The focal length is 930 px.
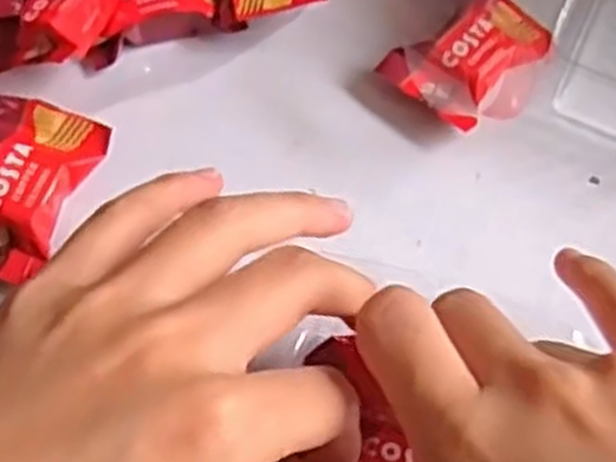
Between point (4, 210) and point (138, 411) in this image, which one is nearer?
point (138, 411)

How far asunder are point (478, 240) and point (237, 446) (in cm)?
14.2

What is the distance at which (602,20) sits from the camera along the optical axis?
339mm

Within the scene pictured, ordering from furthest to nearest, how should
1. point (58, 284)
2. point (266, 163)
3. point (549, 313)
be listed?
point (266, 163)
point (549, 313)
point (58, 284)

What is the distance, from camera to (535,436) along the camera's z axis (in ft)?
0.618

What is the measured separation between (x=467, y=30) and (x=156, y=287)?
16.3 centimetres

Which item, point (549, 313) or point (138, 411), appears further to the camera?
point (549, 313)

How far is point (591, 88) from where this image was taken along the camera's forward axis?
1.093ft

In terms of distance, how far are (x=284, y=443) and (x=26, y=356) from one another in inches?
2.26

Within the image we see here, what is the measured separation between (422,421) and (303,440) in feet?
0.087

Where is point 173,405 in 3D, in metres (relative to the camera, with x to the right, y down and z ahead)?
(-0.027, 0.035, 0.188)

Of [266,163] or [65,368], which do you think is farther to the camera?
[266,163]

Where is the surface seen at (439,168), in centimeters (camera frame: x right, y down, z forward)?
(4.5, -2.2, 32.0)

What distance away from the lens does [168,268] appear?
21.5 cm

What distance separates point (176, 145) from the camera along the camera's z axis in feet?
1.029

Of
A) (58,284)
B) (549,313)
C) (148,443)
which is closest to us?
(148,443)

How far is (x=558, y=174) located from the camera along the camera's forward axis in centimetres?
32.0

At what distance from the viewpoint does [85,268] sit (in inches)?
8.62

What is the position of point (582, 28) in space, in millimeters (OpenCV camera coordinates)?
(101, -74, 338)

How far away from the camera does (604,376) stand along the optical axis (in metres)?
0.195

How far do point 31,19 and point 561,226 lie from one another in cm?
18.9

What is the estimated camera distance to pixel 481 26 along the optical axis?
0.321 m

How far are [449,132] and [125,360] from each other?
0.167 m
